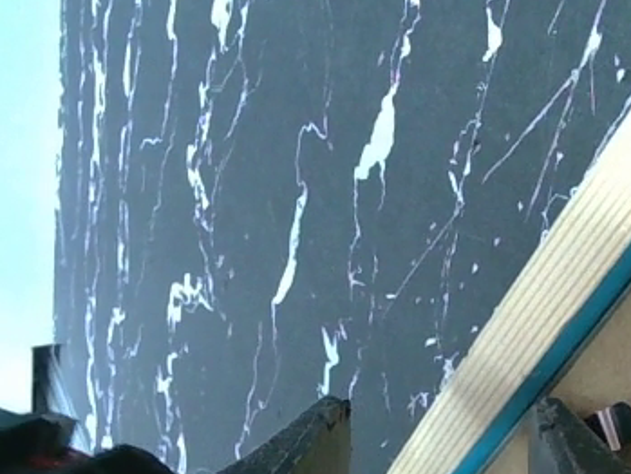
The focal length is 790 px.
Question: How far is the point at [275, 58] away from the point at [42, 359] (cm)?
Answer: 49.0 centimeters

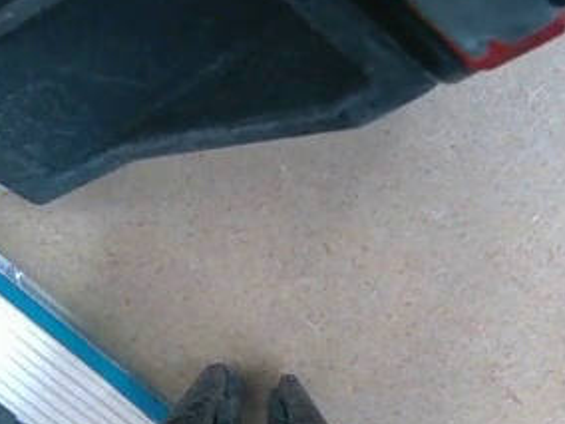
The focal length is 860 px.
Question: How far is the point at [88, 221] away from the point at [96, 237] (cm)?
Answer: 0.3 centimeters

